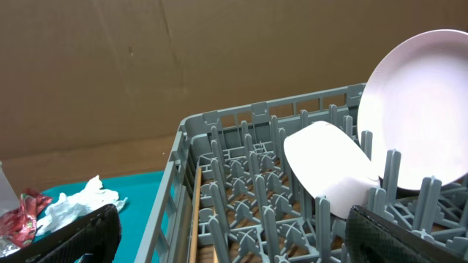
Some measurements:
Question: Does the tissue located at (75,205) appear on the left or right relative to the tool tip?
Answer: left

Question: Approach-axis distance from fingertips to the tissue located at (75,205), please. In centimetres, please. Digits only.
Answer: 21.0

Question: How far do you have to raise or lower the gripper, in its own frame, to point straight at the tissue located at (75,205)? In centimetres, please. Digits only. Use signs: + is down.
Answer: 18.6

